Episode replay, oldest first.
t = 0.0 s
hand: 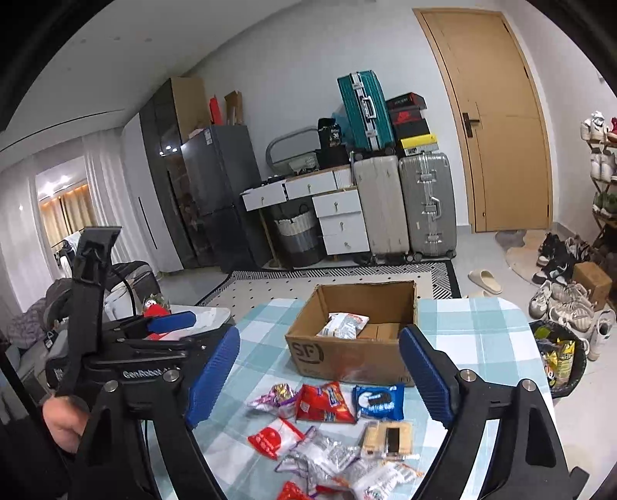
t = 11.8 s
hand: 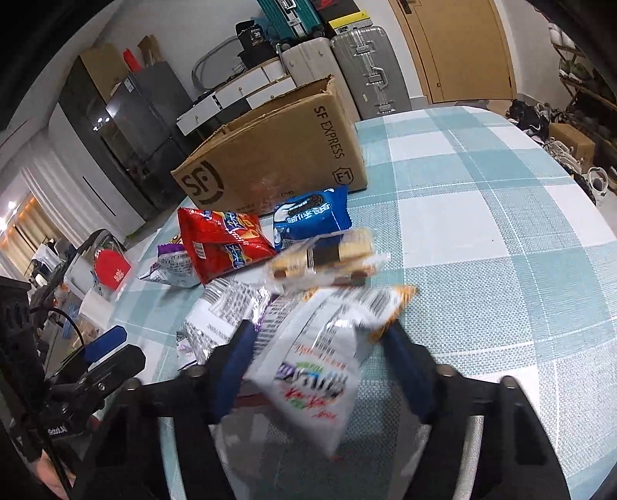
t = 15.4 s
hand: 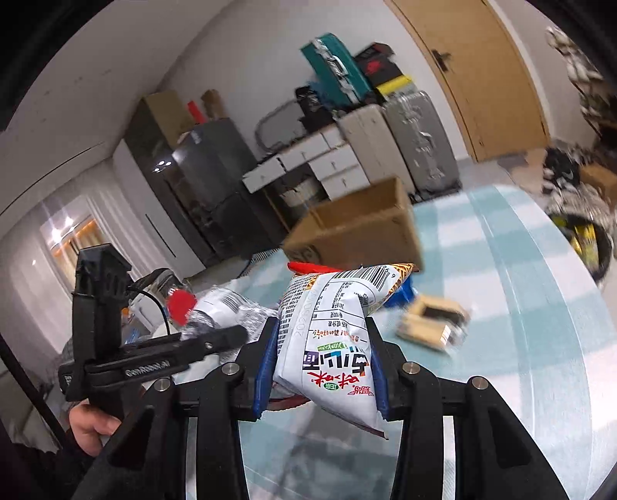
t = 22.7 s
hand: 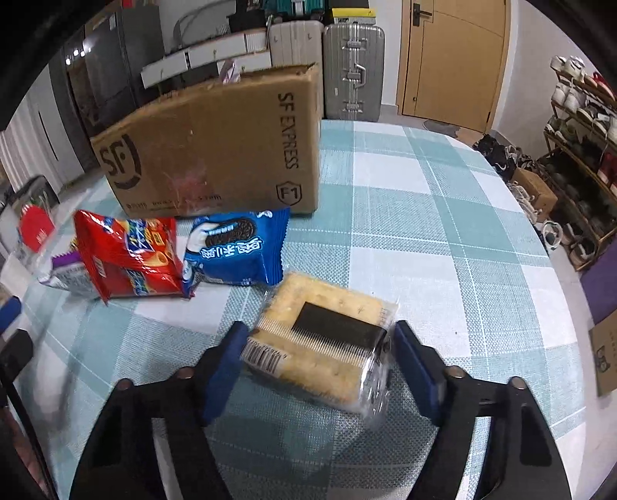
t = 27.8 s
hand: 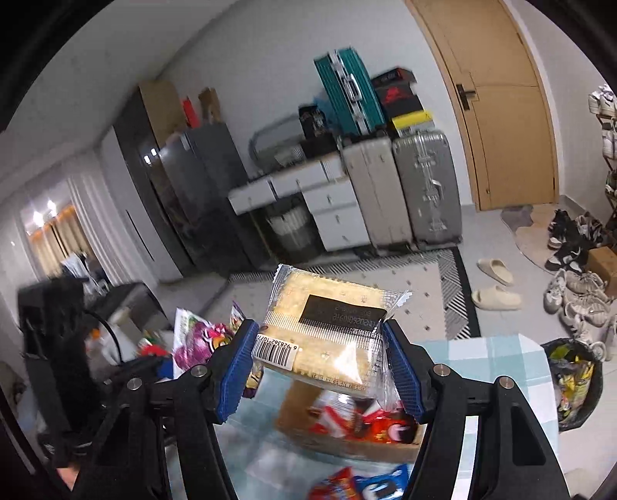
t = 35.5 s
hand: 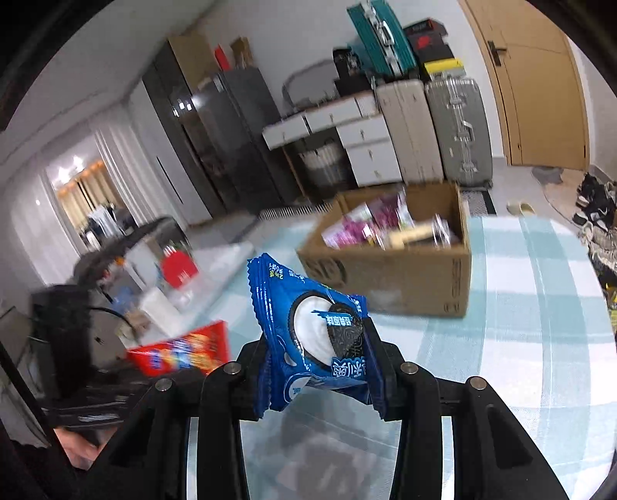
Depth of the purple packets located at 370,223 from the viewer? 32.7 cm.
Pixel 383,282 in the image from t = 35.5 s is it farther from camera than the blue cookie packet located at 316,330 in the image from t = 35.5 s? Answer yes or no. Yes.
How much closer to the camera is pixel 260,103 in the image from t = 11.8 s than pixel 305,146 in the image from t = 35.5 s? 55.2 cm.
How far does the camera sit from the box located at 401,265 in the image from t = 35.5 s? 24.4 cm.
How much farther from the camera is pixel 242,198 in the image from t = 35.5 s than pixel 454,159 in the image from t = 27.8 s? 106.1 cm.
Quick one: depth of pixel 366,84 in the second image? 121.1 cm.
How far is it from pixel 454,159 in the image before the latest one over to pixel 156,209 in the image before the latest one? 353.4 cm.
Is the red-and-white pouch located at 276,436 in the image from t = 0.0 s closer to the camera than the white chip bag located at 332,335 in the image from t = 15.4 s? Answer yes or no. No.
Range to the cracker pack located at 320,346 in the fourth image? 11.0 cm.
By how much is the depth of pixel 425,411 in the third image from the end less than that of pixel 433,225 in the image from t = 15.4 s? 37.4 cm.
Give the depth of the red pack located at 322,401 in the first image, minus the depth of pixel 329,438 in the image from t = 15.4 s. 11.3 cm.
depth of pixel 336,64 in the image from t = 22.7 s 106.9 cm.
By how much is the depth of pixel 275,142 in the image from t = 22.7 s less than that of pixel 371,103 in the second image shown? 117.7 cm.
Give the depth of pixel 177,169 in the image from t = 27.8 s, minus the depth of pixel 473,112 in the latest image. 107.5 cm.
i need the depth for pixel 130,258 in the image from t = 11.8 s 87.4 cm.
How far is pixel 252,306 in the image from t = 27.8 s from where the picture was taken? 192.1 cm.
